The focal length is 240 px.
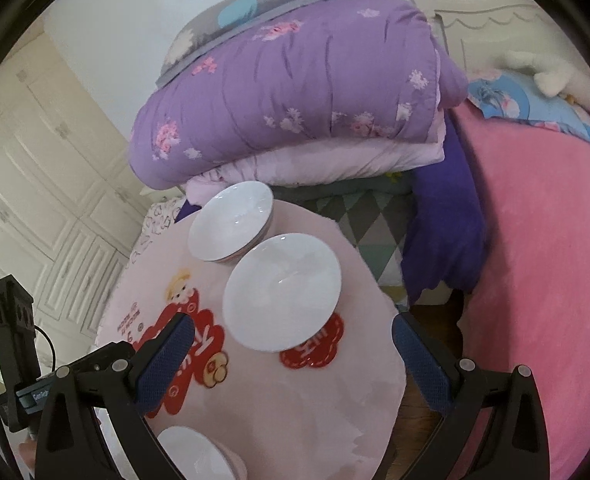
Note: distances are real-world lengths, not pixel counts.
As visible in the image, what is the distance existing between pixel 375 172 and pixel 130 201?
1967 millimetres

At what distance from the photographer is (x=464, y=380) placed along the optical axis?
0.174 ft

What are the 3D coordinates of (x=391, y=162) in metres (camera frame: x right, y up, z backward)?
(0.223, 0.179, -0.500)

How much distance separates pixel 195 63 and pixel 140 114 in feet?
0.954

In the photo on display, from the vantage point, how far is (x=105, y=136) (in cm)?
137.5

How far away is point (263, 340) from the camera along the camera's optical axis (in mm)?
188

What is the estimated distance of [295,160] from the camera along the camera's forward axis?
0.601 meters

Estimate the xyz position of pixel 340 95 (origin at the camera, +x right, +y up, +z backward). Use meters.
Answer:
(0.080, 0.251, -0.354)

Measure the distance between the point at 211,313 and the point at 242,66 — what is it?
1.551 ft

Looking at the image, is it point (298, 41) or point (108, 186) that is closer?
point (298, 41)

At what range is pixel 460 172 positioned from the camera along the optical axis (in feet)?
1.367

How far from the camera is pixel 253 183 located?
0.307m

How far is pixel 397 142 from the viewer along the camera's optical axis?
461 mm

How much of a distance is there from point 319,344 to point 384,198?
0.573 metres

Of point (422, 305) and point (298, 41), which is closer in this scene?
point (298, 41)

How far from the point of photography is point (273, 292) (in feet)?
0.808

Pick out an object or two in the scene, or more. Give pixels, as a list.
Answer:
- pink bed cover [536,262]

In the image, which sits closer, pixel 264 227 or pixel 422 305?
pixel 264 227
